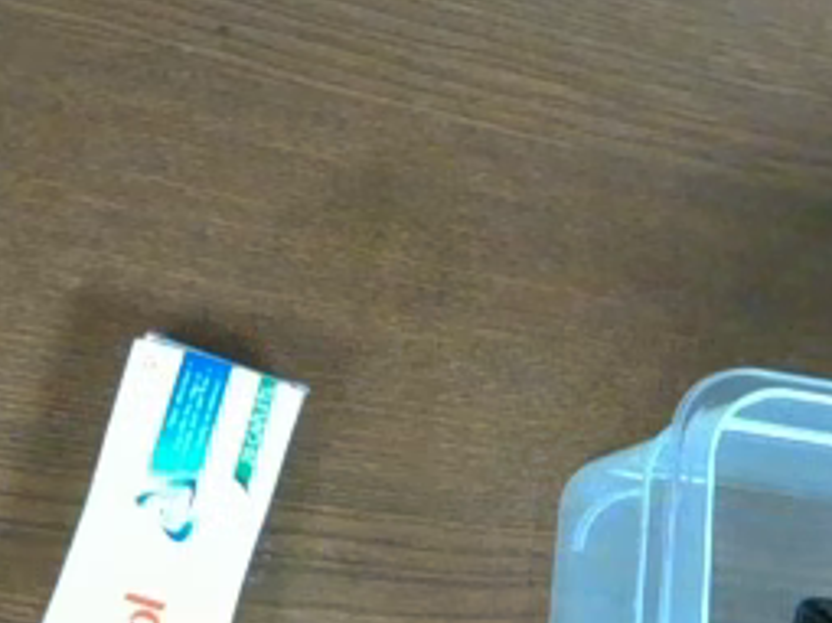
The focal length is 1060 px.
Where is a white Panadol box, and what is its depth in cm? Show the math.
Pixel: (151, 582)
Edge pixels: (66, 555), (236, 612)
Size in pixels = sqrt((236 - 66)**2 + (612 - 555)**2) = 179 px
Physical size ~ 4.8 cm
Distance = focal length * physical size / size in pixels = 1060 * 4.8 / 179 = 28.4 cm
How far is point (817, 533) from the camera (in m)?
0.342
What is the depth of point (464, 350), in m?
0.343
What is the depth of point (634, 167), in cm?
37.1
